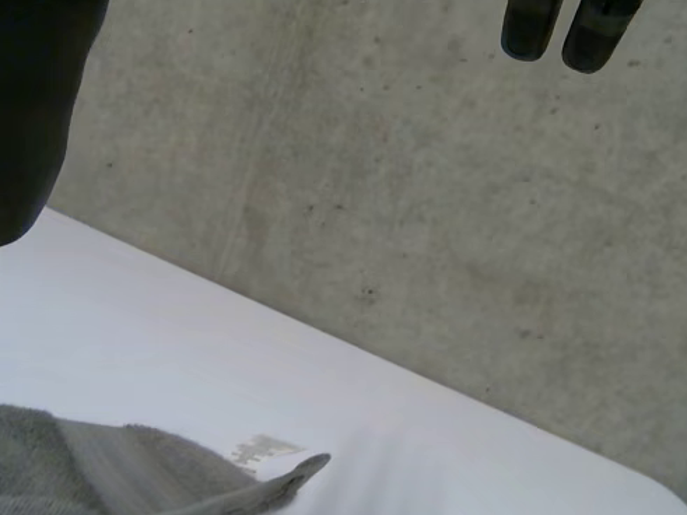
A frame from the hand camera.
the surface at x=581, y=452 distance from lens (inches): 26.8
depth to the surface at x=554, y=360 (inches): 26.8
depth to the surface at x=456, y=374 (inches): 28.3
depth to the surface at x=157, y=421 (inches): 19.2
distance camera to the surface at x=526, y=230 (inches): 25.9
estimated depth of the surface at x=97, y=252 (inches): 29.6
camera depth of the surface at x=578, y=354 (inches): 26.5
